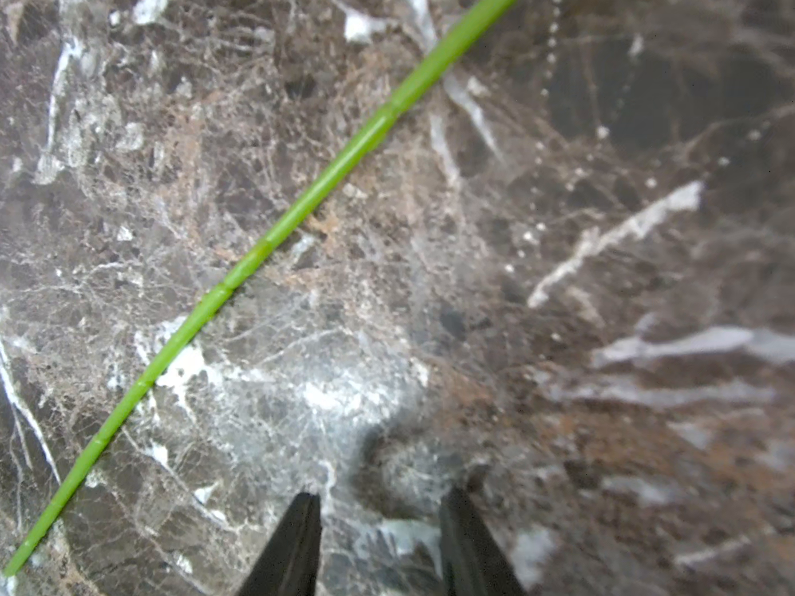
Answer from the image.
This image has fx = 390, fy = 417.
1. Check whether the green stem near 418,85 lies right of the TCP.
yes
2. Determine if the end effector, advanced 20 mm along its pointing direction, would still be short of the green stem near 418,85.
yes
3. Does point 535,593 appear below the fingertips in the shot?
Yes.
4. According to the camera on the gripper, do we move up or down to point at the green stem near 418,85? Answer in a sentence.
That's a move up.
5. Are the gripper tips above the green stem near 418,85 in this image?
No.
